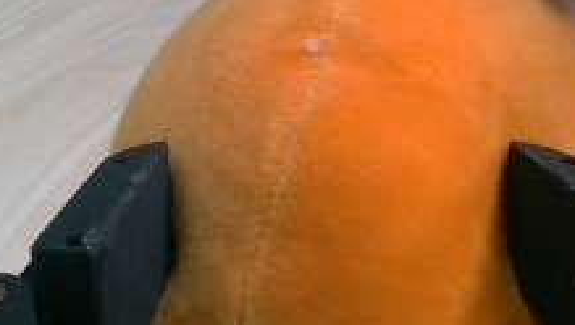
Query: Depth reading at pixel (489, 148), in millimeters? A rough figure will do.
Result: 93 millimetres
Query: Which one is more in the foreground, pixel (211, 213) or pixel (51, 69)?
Result: pixel (211, 213)
Query: From this vantage point, how far off is pixel (534, 111), in millimeters? A rough figure will do.
Result: 99 millimetres
